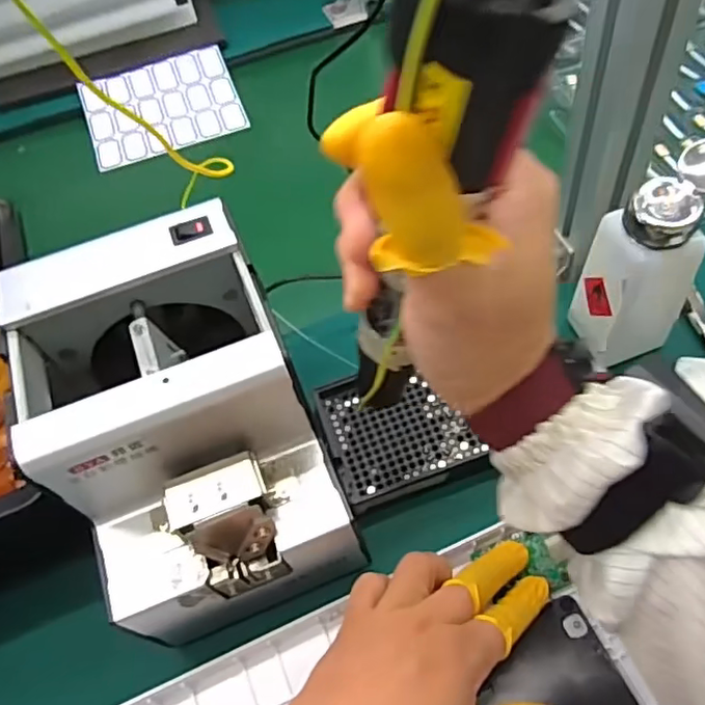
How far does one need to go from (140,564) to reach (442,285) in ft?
0.700

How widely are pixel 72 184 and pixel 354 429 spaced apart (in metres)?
0.510

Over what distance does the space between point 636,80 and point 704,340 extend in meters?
0.189

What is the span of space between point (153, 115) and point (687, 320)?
57.0cm

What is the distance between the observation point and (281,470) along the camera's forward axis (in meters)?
0.325

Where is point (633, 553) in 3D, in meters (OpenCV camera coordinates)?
(0.105, 0.075, 0.216)

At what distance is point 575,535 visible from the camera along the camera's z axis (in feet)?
0.801

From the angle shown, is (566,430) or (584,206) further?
(584,206)

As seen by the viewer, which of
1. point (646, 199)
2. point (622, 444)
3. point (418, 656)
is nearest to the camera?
point (622, 444)

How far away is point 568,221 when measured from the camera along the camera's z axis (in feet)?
1.486

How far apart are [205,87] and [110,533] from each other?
21.72 inches

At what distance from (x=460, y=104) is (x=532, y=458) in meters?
0.127

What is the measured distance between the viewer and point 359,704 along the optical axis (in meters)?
0.244

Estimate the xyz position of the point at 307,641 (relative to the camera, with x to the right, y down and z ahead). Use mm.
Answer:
(-26, 166, 340)

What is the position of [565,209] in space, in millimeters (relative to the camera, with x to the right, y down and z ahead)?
(155, -102, 451)

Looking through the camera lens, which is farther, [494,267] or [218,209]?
[218,209]

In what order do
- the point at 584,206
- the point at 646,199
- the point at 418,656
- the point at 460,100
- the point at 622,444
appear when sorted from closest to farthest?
1. the point at 460,100
2. the point at 622,444
3. the point at 418,656
4. the point at 646,199
5. the point at 584,206

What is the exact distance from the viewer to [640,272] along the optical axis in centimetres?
35.7

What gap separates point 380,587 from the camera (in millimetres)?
314

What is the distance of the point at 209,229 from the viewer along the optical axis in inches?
13.32

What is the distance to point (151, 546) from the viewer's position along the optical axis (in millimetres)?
306

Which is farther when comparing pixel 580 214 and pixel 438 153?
pixel 580 214

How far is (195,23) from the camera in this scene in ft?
2.547
